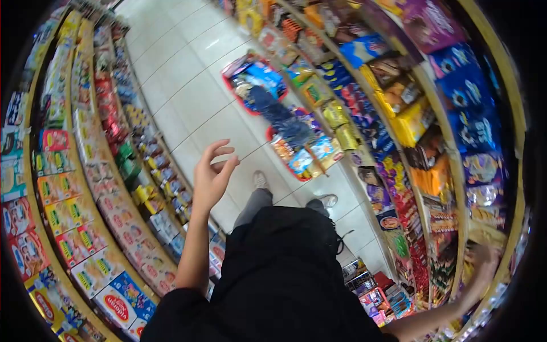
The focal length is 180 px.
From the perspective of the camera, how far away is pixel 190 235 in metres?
0.292

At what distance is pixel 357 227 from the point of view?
114.1cm

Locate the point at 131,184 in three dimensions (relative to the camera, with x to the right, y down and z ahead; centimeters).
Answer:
(-79.0, 7.7, 79.4)

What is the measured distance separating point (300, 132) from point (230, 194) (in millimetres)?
702

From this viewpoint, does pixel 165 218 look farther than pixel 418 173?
Yes

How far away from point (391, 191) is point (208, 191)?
32.65 inches

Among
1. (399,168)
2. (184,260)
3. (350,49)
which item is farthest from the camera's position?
(399,168)

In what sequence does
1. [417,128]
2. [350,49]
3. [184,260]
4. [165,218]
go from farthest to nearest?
[165,218] → [350,49] → [417,128] → [184,260]

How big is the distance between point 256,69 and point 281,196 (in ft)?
2.789

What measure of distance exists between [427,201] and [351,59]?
60.9 centimetres

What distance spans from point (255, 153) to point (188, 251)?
97.3cm

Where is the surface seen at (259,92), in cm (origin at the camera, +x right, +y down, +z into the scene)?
(-4.7, -43.8, 90.6)

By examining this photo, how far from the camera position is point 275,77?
2.938ft

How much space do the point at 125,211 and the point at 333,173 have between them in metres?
1.319

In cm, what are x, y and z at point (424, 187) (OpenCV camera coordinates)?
(54.6, 5.5, 42.8)

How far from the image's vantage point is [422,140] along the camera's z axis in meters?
0.387

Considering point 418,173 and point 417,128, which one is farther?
point 418,173

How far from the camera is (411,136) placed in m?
0.386

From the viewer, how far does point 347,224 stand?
114.6cm

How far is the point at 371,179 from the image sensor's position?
0.933m

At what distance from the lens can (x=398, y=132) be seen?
17.39 inches

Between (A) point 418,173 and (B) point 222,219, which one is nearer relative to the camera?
(A) point 418,173

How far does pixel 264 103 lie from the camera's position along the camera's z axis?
90.7 centimetres
